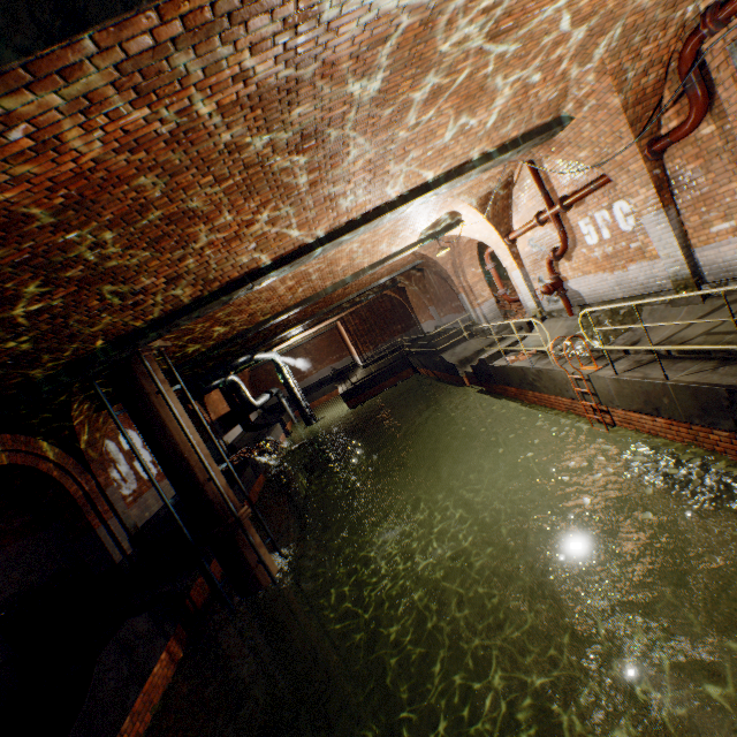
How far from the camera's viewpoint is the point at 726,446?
206 inches

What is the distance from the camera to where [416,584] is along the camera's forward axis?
11.9 meters

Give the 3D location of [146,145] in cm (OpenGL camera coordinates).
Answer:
(-160, 161, -267)

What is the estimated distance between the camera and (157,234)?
3973mm

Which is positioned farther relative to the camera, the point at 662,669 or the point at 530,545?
the point at 530,545

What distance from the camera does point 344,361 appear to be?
118 ft

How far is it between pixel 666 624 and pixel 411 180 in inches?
368

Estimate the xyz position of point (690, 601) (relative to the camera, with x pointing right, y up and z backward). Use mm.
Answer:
(6128, -4440, -7016)

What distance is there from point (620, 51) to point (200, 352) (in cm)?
1064

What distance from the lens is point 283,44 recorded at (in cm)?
234

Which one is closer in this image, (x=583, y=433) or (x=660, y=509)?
(x=660, y=509)

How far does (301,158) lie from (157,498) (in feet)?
42.7

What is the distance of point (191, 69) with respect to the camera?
7.03 ft

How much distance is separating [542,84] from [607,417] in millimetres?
5971

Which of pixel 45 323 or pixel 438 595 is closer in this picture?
pixel 45 323

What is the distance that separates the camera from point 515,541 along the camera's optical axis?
1134 cm

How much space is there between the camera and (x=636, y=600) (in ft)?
25.3

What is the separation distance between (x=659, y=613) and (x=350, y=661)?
7613mm

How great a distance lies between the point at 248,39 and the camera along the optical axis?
2.13 metres

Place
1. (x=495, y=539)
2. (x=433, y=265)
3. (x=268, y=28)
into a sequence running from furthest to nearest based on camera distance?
1. (x=433, y=265)
2. (x=495, y=539)
3. (x=268, y=28)

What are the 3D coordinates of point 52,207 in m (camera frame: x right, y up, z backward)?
(-2.42, 1.23, -2.82)

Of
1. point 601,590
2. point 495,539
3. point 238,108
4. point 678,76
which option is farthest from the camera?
point 495,539

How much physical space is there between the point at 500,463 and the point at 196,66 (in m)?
15.4
